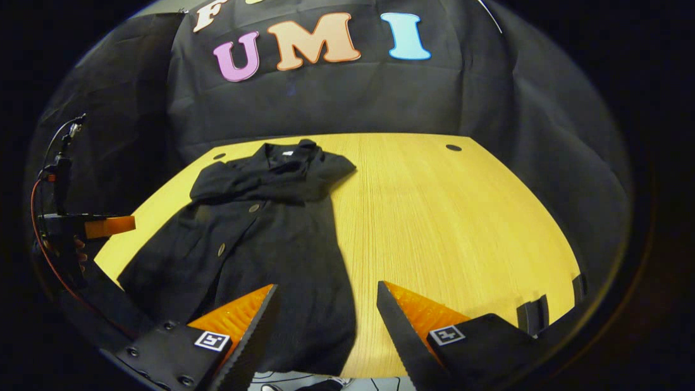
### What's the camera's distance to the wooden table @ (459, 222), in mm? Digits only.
315

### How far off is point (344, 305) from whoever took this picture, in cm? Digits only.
20

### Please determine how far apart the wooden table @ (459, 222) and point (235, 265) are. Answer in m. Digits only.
0.36

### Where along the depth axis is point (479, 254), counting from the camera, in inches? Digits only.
10

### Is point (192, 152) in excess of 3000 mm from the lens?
no

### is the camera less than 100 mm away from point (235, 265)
no

